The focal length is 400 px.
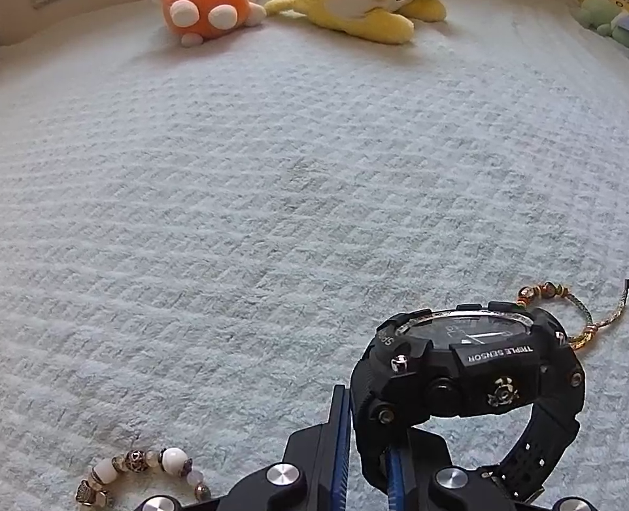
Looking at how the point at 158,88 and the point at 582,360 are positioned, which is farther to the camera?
the point at 158,88

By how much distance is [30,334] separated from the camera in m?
0.184

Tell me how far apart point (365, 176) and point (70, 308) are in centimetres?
20.1

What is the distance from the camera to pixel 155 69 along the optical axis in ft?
1.274

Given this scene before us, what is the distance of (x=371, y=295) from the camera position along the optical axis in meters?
0.202

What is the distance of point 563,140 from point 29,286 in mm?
444

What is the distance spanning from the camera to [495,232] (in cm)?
23.1

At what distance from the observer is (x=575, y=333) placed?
185 mm

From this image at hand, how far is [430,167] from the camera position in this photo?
0.271 m

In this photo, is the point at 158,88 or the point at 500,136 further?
the point at 158,88

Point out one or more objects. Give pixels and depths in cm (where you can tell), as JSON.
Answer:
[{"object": "black watch", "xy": [472, 371], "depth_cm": 7.9}, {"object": "bead bracelet", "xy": [138, 469]}, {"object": "orange plush toy", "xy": [204, 1], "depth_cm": 39.9}]

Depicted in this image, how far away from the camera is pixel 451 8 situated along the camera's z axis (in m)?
0.594

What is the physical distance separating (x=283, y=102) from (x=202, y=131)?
73mm

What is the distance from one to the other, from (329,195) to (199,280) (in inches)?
3.78

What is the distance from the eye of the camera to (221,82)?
35.4 centimetres

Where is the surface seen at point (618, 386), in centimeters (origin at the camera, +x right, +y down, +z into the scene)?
(16.2, 6.7, 16.1)

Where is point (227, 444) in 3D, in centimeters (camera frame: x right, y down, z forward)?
(-3.8, 7.7, 15.2)

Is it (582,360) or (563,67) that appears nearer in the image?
(582,360)
